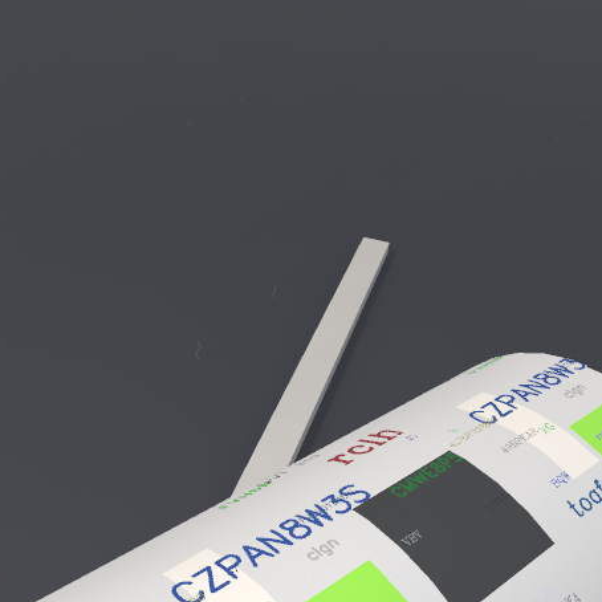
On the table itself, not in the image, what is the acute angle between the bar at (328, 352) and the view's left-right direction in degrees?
74 deg
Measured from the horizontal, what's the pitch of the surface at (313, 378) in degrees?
0 deg
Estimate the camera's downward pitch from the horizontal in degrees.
32 deg
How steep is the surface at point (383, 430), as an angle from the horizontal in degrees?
34 deg
